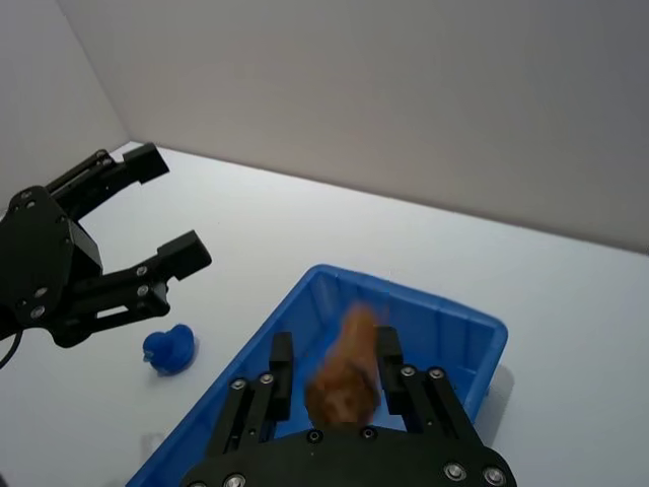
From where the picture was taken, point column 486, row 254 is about 44.6 cm away.
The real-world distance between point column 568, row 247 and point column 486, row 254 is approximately 8.4 cm.
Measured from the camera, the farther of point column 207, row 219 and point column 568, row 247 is point column 207, row 219.
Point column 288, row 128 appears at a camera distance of 60.7 cm.
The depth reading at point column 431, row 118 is 45.8 cm.
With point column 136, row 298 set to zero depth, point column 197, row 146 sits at 62.8 cm.
